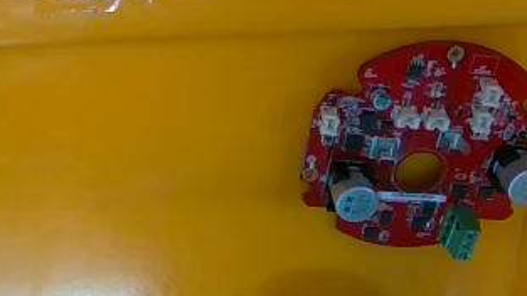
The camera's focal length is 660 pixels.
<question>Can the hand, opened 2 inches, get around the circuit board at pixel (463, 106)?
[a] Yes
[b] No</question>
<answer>b</answer>
